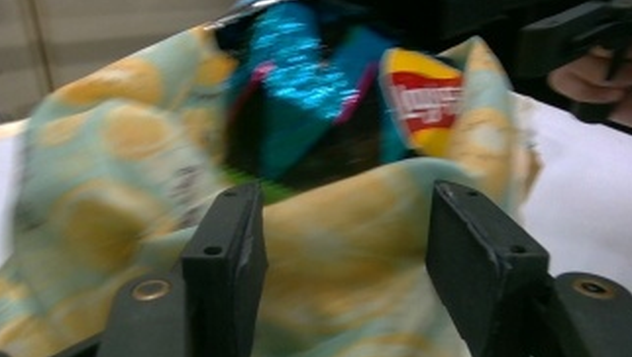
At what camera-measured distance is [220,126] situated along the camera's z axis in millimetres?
150

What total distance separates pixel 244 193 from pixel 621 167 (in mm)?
608

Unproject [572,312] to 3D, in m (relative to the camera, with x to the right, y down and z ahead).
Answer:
(0.037, 0.019, 0.061)

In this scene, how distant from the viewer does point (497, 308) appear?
0.072m

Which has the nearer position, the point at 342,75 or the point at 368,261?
the point at 368,261

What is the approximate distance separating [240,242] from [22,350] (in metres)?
0.078

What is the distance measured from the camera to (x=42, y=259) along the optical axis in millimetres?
109

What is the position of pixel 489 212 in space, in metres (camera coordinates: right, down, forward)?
(0.035, 0.007, 0.086)

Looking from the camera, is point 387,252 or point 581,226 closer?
point 387,252

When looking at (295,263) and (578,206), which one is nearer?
(295,263)

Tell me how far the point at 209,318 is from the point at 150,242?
0.040 meters

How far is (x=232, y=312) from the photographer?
7.1 centimetres

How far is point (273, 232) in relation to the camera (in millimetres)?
101

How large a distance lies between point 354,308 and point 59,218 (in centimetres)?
8.2

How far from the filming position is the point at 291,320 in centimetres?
10.6

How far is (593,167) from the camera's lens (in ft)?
1.761

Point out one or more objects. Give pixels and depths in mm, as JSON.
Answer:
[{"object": "bag", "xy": [352, 248], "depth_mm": 104}]

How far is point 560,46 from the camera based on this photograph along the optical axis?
7.25 inches
